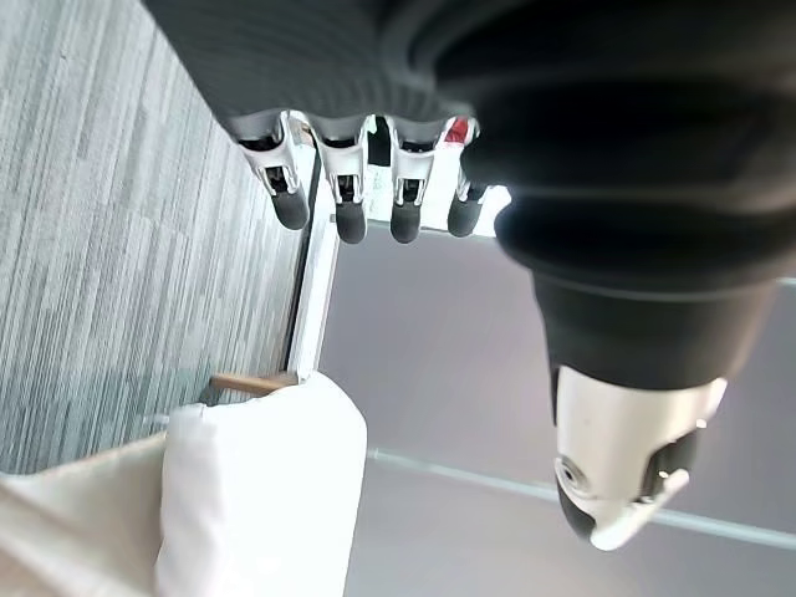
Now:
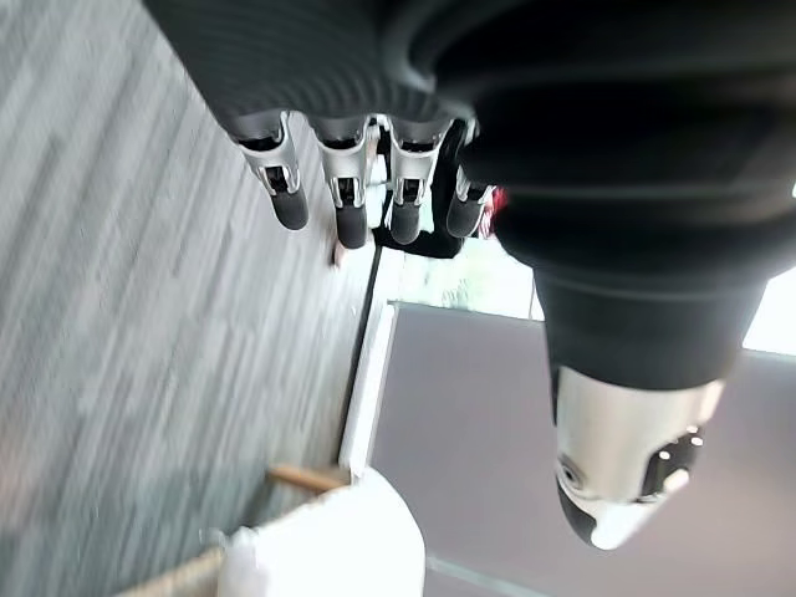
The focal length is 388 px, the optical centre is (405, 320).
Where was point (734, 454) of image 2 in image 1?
hidden
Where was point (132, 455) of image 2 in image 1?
[58, 352]
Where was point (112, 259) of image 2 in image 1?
[5, 129]
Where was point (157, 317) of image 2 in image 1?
[66, 204]
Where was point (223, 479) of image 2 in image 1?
[164, 383]
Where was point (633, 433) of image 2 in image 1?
on the gripper
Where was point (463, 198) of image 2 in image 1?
on the gripper
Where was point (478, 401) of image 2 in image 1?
[422, 314]
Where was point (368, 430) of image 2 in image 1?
[315, 345]
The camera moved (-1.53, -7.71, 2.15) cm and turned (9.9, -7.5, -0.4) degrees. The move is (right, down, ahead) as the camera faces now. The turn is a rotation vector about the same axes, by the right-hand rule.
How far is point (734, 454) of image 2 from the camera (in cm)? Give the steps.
Same point in image 1: hidden, so can't triangulate
Depth by eye ≈ 152.2 cm
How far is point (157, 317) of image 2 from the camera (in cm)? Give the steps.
Same point in image 1: (66, 204)
Lens distortion: small
Without the rotation = (66, 204) rotated by (-9.9, 7.5, 0.4) degrees = (156, 280)
Shift in y = 280 − 317 = -37 px
Pixels from centre = 280 − 320 = -40 px
Depth = (focal length × move down − pixels from centre × move ahead) ÷ shift = (388 × (-7.71) − (-40) × 2.15) ÷ (-37) = (-2991.48 − (-86)) ÷ (-37) = -2905.48 ÷ (-37) = 78.5 cm
